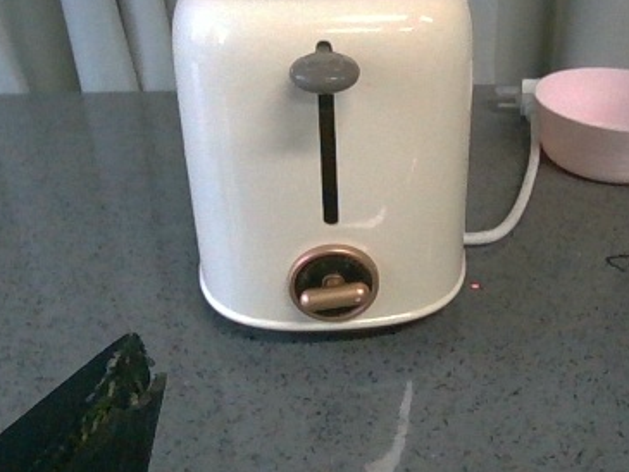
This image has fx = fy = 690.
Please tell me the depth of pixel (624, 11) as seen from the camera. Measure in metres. approx. 0.569 m
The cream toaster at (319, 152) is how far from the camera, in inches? approx. 10.4 in
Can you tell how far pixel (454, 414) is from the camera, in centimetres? approx. 28.9 cm
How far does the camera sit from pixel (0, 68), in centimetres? approx. 62.0 cm
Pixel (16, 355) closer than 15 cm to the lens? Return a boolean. false
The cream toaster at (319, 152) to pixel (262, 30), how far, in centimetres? approx. 5.0 cm
